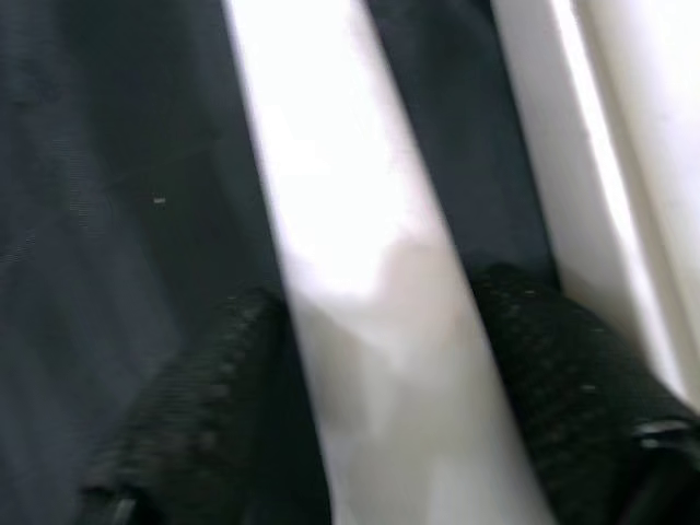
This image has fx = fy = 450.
Q1. Need depth of the loose white tapered leg located at [340, 219] from the camera. In inches, please. Round it. Just the number.
A1. 4

Q2. What depth would a depth sensor at the camera report for pixel [22, 213] (inches)? Round it. Just the number.
A2. 5

Q3. Which object, pixel [456, 196] or pixel [363, 413], has more distance to the camera?
A3. pixel [456, 196]

